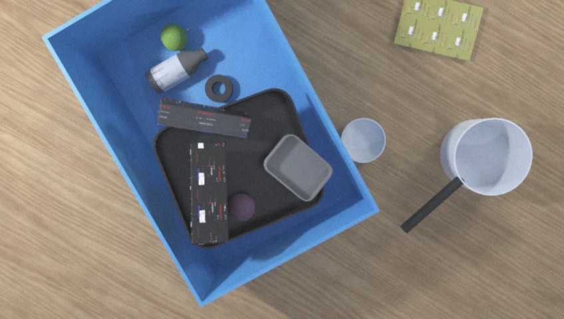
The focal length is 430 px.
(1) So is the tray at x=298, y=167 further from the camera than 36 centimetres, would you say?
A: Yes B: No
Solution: A
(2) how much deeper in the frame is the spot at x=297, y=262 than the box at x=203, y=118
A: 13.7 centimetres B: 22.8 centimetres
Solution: B
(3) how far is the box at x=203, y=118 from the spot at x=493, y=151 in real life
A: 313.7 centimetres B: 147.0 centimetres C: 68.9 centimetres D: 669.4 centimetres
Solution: C
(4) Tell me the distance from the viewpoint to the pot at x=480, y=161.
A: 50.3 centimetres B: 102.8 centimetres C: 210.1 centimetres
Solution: B
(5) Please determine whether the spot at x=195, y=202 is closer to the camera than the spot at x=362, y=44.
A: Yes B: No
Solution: A
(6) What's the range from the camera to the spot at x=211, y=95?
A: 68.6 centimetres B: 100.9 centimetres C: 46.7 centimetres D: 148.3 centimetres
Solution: B
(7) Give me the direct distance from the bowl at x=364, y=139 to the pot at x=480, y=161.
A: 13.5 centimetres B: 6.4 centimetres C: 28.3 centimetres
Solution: C
